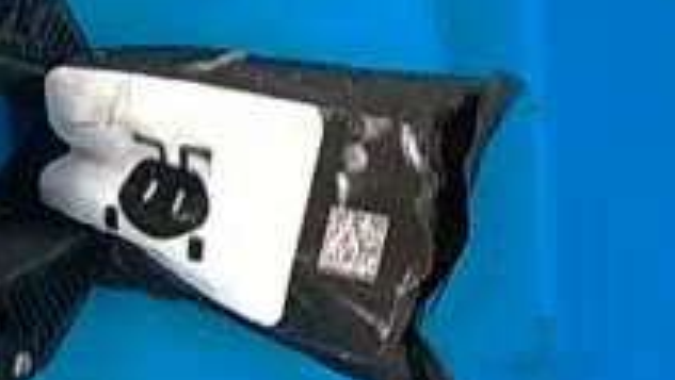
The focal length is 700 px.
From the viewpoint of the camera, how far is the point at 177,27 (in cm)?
18.4

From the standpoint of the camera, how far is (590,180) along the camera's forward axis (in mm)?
200

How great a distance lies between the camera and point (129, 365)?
0.579ft

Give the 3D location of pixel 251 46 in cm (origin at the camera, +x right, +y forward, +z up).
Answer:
(-2.4, 19.0, 4.0)

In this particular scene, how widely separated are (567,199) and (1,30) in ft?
0.516

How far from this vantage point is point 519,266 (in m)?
0.213

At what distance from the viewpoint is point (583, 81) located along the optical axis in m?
0.199

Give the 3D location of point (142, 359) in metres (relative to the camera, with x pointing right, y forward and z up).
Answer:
(-0.050, 0.177, -0.043)

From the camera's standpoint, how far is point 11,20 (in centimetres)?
14.0

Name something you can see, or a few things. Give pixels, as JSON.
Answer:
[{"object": "packet", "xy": [379, 221]}]

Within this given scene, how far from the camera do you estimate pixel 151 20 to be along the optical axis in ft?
0.599

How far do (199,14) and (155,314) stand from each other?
0.265 ft

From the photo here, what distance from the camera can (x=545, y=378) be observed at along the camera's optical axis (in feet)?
0.690
